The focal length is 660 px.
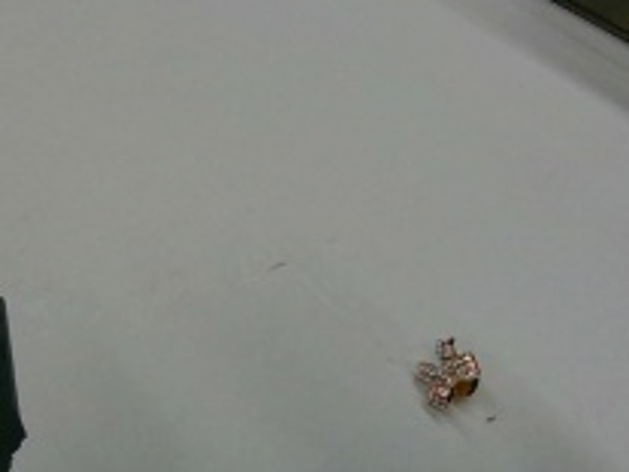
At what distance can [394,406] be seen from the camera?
0.164 m

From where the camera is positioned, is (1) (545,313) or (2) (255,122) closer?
(1) (545,313)

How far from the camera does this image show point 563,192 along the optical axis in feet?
0.730

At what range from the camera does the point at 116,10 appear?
27.0 cm

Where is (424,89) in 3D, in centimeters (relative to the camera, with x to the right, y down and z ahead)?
(4.1, -5.5, 25.3)

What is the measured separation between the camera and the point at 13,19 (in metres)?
0.260

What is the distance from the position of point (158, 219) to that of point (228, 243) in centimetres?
2.3

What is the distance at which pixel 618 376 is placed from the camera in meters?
0.176

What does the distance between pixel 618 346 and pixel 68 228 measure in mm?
160

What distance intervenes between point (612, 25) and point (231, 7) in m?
0.160

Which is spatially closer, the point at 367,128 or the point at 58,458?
the point at 58,458

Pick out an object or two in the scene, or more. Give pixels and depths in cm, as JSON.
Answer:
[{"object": "tiny sparkly trinket", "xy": [449, 373], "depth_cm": 17.0}]

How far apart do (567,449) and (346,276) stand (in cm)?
7.2

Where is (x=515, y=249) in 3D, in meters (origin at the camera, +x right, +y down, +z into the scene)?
(0.061, 0.004, 0.203)

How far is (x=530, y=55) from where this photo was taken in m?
0.274

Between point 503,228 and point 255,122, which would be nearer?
point 503,228

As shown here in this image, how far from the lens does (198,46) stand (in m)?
0.258

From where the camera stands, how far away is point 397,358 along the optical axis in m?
0.173
